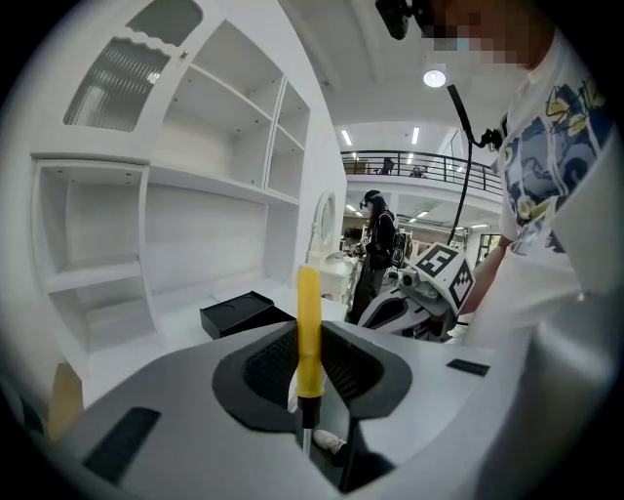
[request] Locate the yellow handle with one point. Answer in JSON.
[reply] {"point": [308, 332]}
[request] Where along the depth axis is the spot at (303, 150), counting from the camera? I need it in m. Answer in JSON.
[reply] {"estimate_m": 0.750}
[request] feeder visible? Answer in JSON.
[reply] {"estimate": false}
